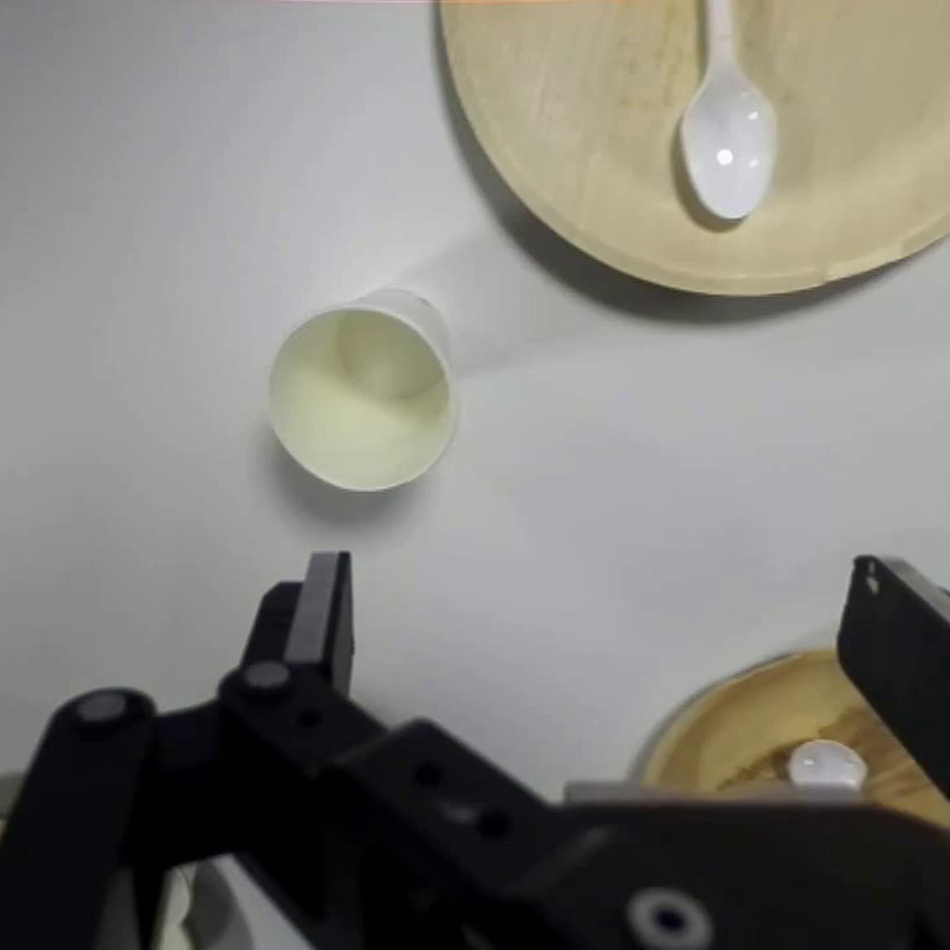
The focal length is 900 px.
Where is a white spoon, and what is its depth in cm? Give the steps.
Pixel: (730, 114)
Endpoints: (686, 110), (772, 110)
Span in pixels = 772 - 686 = 86 px
Physical span ~ 3.4 cm
Depth = focal length * physical span / span in pixels = 900 * 3.4 / 86 = 35.6 cm
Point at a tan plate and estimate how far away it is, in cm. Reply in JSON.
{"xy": [918, 87], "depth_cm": 36.2}
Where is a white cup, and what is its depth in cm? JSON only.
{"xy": [360, 371], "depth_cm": 44.8}
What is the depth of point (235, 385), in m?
0.461
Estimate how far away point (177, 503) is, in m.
0.493
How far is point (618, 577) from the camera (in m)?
0.475
